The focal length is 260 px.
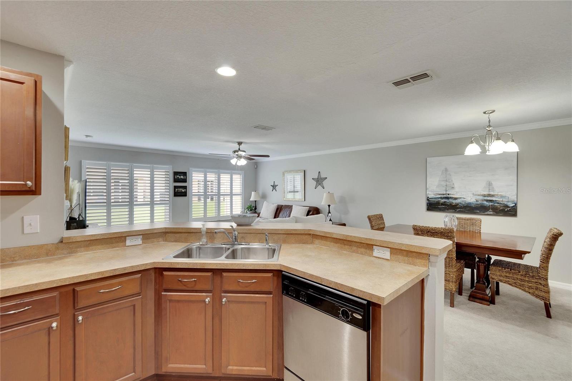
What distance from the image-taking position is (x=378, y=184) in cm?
569

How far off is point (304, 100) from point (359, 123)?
4.37 ft

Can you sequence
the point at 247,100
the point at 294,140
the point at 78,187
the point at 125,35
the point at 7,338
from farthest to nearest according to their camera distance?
the point at 294,140
the point at 78,187
the point at 247,100
the point at 125,35
the point at 7,338

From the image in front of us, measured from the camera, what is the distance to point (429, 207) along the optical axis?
15.9 ft

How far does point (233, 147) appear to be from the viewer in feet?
19.7

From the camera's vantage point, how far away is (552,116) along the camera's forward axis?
3453mm

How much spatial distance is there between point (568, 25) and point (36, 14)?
3.14 m

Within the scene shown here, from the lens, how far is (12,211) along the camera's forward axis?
1.82 m

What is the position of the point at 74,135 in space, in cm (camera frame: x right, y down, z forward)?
(-400, -104, 492)

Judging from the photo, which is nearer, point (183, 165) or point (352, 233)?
point (352, 233)

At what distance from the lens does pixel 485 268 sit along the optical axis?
11.0 ft

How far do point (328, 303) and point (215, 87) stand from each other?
2.19 m

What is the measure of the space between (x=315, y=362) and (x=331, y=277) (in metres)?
0.57

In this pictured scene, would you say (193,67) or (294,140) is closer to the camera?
(193,67)

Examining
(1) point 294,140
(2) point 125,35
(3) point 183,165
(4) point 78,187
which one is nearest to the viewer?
(2) point 125,35

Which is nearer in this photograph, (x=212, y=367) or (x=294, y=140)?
(x=212, y=367)

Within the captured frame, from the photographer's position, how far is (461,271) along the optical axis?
10.8 feet

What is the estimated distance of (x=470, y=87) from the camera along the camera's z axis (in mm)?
2498

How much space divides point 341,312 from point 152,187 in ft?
21.4

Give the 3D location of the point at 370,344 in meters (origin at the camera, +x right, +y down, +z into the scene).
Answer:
(0.45, 0.82, 1.39)

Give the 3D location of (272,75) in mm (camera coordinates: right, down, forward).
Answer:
(-122, -1015, 2301)

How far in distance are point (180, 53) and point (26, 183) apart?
1.32m

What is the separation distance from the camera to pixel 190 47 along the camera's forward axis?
72.1 inches
